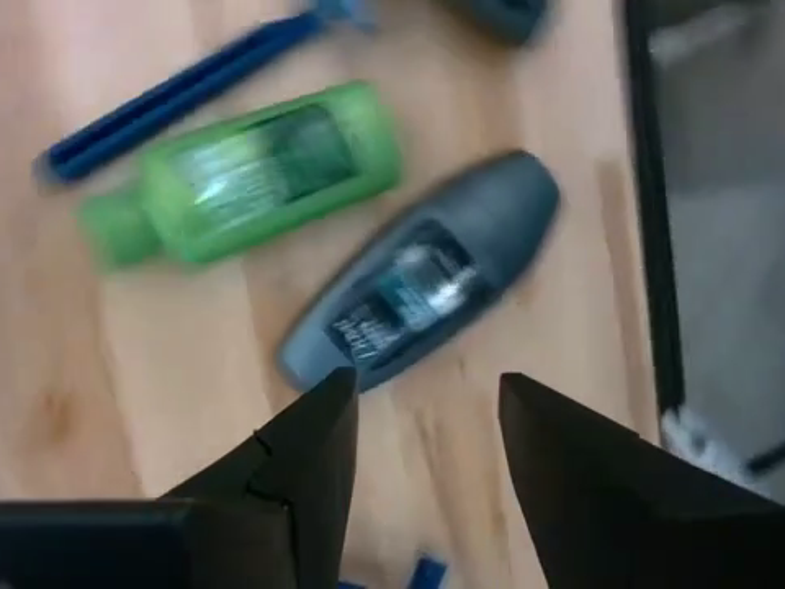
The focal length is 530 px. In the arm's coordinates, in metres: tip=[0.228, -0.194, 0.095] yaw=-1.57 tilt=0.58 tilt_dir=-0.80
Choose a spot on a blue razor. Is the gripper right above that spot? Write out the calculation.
Blue razor: pixel (182, 90)
Going straight down, the gripper lands at: (305, 364)
Gap right in the image ≈ -0.043 m
Gap up in the image ≈ 0.089 m
Image right, in the arm's axes = (cos(yaw), sin(yaw)) = (cos(-1.57), sin(-1.57)) = (0.001, -1.000)
Image up, in the arm's axes = (-sin(yaw), cos(yaw)) = (1.000, 0.001)
Move = gap right × image right + gap up × image up = -0.043 × (0.001, -1.000) + 0.089 × (1.000, 0.001) = (0.089, 0.043) m
Goal = tip + move = (0.228, -0.194) + (0.089, 0.043) = (0.317, -0.151) m
Length of the move = √(0.089² + 0.043²) = 0.099 m
Lined up (within 0.02 m)? 0.099 ≥ 0.02, so no
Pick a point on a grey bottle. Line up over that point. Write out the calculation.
Grey bottle: pixel (421, 295)
Going straight down, the gripper lands at: (305, 364)
Gap right in the image ≈ 0.028 m
Gap up in the image ≈ 0.024 m
Image right, in the arm's axes = (cos(yaw), sin(yaw)) = (cos(-1.57), sin(-1.57)) = (0.001, -1.000)
Image up, in the arm's axes = (-sin(yaw), cos(yaw)) = (1.000, 0.001)
Move = gap right × image right + gap up × image up = 0.028 × (0.001, -1.000) + 0.024 × (1.000, 0.001) = (0.024, -0.028) m
Goal = tip + move = (0.228, -0.194) + (0.024, -0.028) = (0.252, -0.222) m
Length of the move = √(0.024² + (-0.028)²) = 0.037 m
Lined up before the move (within 0.02 m)? 0.037 ≥ 0.02, so no
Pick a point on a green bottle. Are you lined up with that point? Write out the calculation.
Green bottle: pixel (247, 170)
Going straight down, the gripper lands at: (305, 364)
Gap right in the image ≈ -0.026 m
Gap up in the image ≈ 0.060 m
Image right, in the arm's axes = (cos(yaw), sin(yaw)) = (cos(-1.57), sin(-1.57)) = (0.001, -1.000)
Image up, in the arm's axes = (-sin(yaw), cos(yaw)) = (1.000, 0.001)
Move = gap right × image right + gap up × image up = -0.026 × (0.001, -1.000) + 0.060 × (1.000, 0.001) = (0.060, 0.026) m
Goal = tip + move = (0.228, -0.194) + (0.060, 0.026) = (0.288, -0.168) m
Length of the move = √(0.060² + 0.026²) = 0.065 m
Lined up (within 0.02 m)? 0.065 ≥ 0.02, so no
